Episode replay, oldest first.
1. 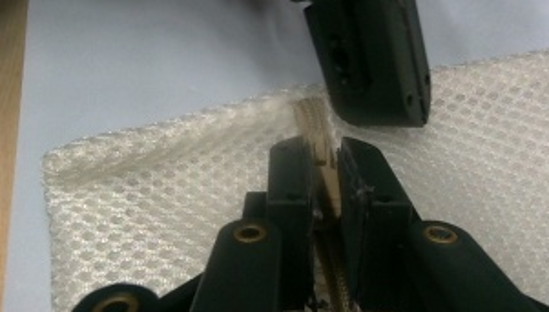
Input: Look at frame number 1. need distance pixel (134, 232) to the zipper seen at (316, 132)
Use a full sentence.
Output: The segment joining pixel (134, 232) and the zipper seen at (316, 132) has a length of 5.4 cm.
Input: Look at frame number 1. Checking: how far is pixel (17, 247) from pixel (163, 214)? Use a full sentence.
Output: In the real scene, pixel (17, 247) and pixel (163, 214) are separated by 4.3 cm, point to point.
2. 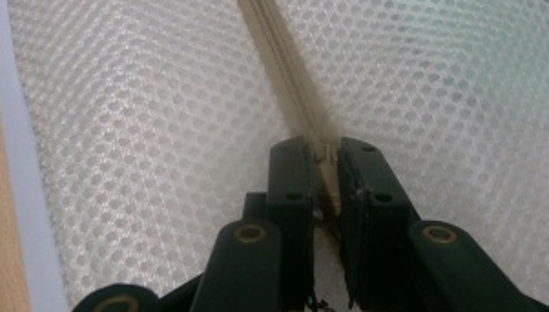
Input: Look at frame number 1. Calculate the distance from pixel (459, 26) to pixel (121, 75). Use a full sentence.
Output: From pixel (459, 26) to pixel (121, 75) it is 12.2 cm.
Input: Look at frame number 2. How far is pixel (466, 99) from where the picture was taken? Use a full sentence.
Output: The distance between the lens and pixel (466, 99) is 12.5 cm.
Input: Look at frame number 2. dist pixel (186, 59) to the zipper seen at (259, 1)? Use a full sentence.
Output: distance from pixel (186, 59) to the zipper seen at (259, 1) is roughly 3.4 cm
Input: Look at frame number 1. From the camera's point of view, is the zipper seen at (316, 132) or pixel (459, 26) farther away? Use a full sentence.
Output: Of pixel (459, 26) and the zipper seen at (316, 132), the one with the larger depth is pixel (459, 26).
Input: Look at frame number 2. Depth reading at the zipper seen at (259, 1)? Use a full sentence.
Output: The distance between the lens and the zipper seen at (259, 1) is 13.9 cm.
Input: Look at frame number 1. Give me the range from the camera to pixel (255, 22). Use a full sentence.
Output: The depth of pixel (255, 22) is 14.7 cm.
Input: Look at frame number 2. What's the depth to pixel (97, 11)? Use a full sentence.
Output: Pixel (97, 11) has a depth from the camera of 13.3 cm.
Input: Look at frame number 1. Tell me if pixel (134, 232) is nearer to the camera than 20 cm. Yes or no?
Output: yes
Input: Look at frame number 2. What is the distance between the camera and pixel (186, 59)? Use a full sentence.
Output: Pixel (186, 59) appears at a camera distance of 13.1 cm.
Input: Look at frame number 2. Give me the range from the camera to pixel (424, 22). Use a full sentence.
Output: The distance between the camera and pixel (424, 22) comes out to 12.8 cm.
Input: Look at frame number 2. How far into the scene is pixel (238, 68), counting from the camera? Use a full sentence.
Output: Seen from the camera, pixel (238, 68) lies at a depth of 11.7 cm.
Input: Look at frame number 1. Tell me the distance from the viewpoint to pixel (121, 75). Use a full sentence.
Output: Pixel (121, 75) lies at roughly 13.8 cm from the camera.
